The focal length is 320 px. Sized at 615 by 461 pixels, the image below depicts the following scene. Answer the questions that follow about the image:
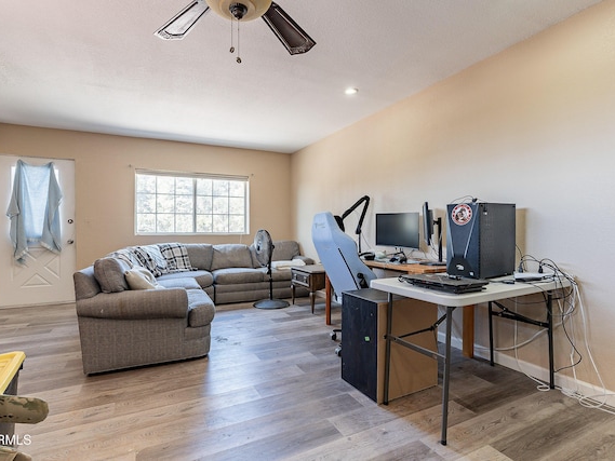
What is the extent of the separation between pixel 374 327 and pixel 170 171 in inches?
174

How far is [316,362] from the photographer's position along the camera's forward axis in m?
2.65

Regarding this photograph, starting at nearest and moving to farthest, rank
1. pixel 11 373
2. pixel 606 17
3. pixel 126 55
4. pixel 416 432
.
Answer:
1. pixel 11 373
2. pixel 416 432
3. pixel 606 17
4. pixel 126 55

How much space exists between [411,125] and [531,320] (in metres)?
2.16

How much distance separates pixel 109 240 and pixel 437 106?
476cm

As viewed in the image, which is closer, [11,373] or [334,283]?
[11,373]

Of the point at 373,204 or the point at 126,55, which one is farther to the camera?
the point at 373,204

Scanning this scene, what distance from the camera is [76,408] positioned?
1937mm

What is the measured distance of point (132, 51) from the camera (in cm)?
252

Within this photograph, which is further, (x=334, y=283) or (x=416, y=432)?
(x=334, y=283)

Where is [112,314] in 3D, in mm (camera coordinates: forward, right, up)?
(2396, -1466, -635)

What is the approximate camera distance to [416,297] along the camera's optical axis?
1.80m

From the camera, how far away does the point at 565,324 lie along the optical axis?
7.46 ft

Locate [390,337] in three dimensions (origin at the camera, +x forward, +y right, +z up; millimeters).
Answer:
(2001, 510, -658)

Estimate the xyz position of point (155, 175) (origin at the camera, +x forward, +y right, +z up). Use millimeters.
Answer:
(5141, -2456, 887)

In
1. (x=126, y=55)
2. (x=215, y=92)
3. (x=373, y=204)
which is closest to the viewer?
(x=126, y=55)

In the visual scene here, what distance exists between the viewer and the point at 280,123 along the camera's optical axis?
435 centimetres

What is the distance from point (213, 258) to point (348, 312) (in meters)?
3.37

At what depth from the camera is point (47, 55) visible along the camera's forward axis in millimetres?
2552

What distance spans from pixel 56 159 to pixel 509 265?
561cm

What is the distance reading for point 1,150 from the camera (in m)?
4.24

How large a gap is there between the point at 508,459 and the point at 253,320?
2.75 metres

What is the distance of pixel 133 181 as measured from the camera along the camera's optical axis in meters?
4.95
